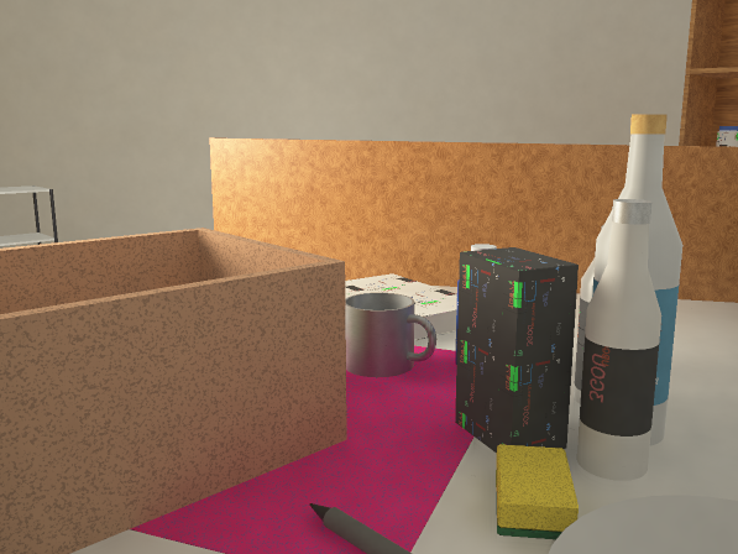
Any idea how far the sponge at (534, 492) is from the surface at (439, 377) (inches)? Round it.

Approximately 12 inches

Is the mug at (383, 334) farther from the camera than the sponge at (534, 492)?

Yes

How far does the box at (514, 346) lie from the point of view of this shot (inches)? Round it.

Approximately 21 inches

